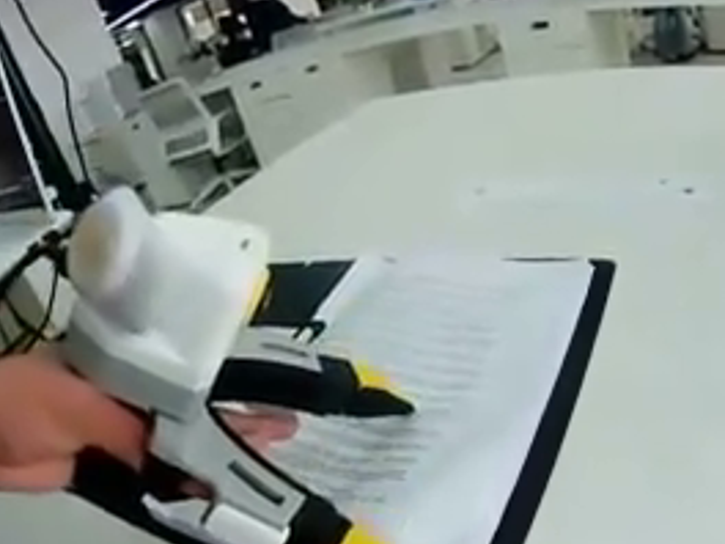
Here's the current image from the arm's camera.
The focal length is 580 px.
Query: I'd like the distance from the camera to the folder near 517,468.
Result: 276 mm
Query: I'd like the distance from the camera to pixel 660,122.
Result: 678 mm
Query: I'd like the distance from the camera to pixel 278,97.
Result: 2948 mm
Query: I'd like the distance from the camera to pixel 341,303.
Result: 481 mm
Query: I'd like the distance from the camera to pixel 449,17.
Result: 2773 mm
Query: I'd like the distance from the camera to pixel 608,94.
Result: 847 mm
